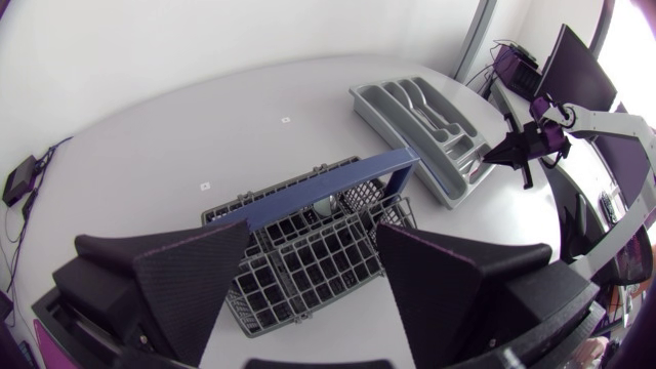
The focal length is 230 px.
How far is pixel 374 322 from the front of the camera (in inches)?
11.08

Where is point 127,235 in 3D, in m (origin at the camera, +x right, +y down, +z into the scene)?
(-0.350, 0.125, 0.306)

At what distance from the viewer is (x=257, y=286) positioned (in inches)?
7.76

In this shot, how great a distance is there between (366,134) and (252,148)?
0.830 feet

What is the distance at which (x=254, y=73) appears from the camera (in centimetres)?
64.2

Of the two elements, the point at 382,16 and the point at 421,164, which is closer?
the point at 421,164

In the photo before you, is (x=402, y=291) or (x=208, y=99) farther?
(x=208, y=99)

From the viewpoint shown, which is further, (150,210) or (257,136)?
(257,136)

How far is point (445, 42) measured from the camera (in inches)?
37.52

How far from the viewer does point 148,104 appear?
0.523 metres

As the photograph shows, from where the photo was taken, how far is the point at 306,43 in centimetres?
68.5

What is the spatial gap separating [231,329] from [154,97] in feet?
2.096

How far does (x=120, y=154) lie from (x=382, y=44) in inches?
37.86

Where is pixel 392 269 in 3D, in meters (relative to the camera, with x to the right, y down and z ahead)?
(0.031, 0.043, 0.088)

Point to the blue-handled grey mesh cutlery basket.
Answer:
(308, 261)

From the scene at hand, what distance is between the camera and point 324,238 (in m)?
0.232

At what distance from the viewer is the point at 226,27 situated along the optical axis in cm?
52.0
